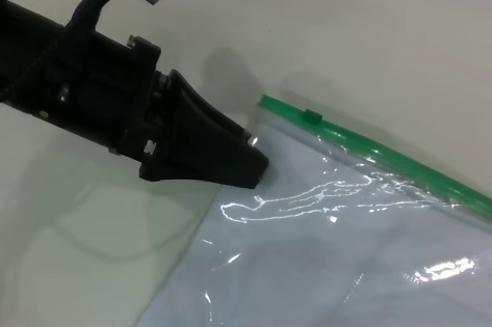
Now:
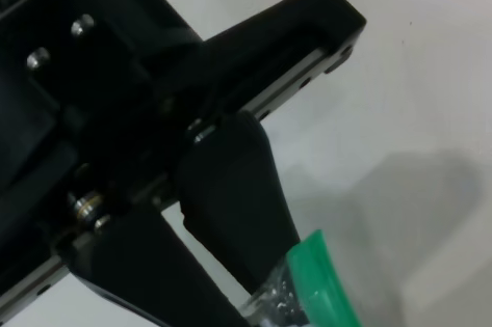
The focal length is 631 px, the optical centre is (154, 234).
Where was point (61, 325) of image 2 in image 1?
[122, 321]
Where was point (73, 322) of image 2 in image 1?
[130, 315]
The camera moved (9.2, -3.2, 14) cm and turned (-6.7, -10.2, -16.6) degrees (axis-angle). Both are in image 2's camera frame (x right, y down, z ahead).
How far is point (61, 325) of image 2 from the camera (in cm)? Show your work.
Match in image 1: (122, 321)
Lens distortion: small
With the camera's turn undone = (122, 321) rotated by (6.7, 10.2, 16.6) degrees = (220, 251)
Shift in x = 220 - 61 = 159 px
Pixels from centre = 220 - 154 = 66 px
Depth = (focal length * move right - pixels from centre * move ahead) / shift = (631 * 9.2 - 66 * 14) / 159 = (5805.2 - 924) / 159 = 4881.2 / 159 = 30.7 cm
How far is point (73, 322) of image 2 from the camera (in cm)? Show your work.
Match in image 1: (130, 315)
Lens distortion: small
With the camera's turn undone = (130, 315) rotated by (6.7, 10.2, 16.6) degrees = (230, 248)
Shift in x = 230 - 73 = 157 px
Pixels from centre = 230 - 154 = 76 px
Depth = (focal length * move right - pixels from centre * move ahead) / shift = (631 * 9.2 - 76 * 14) / 157 = (5805.2 - 1064) / 157 = 4741.2 / 157 = 30.2 cm
